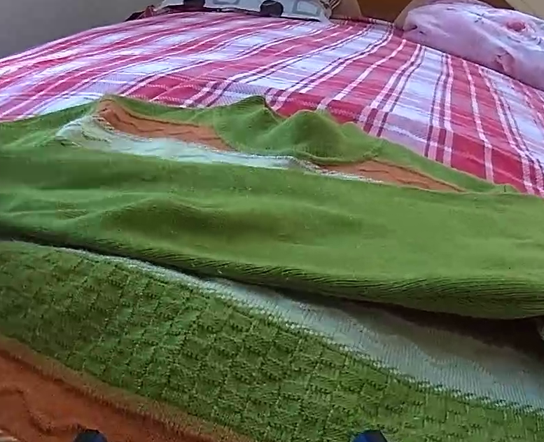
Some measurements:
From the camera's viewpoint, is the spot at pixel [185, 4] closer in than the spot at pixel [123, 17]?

yes

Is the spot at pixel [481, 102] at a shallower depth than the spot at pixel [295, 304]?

no

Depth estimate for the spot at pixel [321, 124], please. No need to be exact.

32 centimeters

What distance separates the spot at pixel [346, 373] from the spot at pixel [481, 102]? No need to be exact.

59 centimeters

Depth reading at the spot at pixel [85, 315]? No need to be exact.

14 centimeters

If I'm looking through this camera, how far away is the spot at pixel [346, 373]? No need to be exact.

13 centimeters

